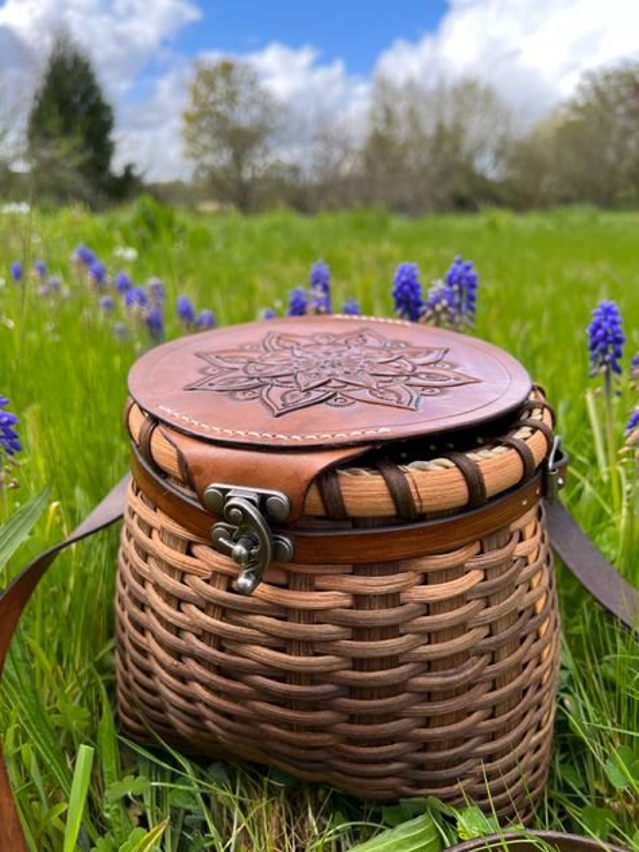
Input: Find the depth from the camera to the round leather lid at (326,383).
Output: 480 millimetres from the camera.
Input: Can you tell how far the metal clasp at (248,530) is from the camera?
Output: Maybe 410 millimetres.
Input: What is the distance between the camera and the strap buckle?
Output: Maybe 467 millimetres.
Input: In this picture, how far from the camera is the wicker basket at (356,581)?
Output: That's 418 millimetres.
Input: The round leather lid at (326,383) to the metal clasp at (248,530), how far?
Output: Roughly 97 millimetres in a straight line.
